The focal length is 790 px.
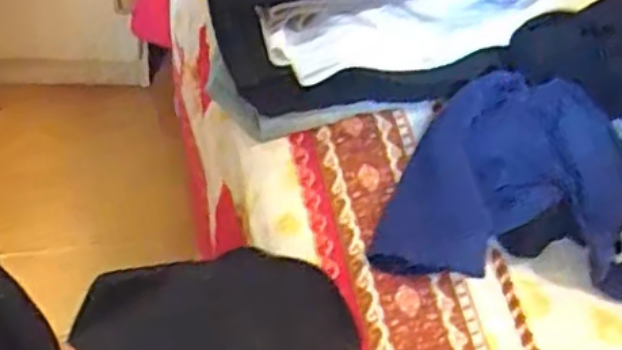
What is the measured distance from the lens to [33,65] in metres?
1.364

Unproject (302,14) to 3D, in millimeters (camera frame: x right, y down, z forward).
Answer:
(-7, -144, 711)

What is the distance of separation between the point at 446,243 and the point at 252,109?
8.57 inches

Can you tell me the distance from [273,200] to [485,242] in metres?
0.193

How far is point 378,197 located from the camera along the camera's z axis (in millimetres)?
728

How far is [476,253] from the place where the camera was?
26.54 inches

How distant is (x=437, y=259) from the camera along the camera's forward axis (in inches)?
26.54

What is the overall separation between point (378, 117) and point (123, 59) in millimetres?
717

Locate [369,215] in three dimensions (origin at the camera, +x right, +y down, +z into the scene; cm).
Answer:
(5.2, 3.6, 71.3)

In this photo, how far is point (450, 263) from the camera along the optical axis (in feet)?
2.209

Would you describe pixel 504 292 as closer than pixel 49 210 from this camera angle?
Yes

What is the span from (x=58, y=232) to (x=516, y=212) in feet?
3.522

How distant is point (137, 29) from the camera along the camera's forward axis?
4.147 ft

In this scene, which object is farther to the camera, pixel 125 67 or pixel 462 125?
pixel 125 67

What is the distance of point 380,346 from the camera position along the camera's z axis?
24.94 inches

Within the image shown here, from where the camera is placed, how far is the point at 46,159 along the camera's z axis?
1464mm

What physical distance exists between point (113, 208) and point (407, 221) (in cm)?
94.4

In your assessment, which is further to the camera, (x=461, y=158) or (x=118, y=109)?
(x=118, y=109)

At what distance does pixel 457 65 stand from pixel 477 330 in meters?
0.242

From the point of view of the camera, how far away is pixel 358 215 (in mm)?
712

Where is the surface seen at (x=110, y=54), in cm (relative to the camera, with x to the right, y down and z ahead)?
(-34.4, -20.6, 135.2)
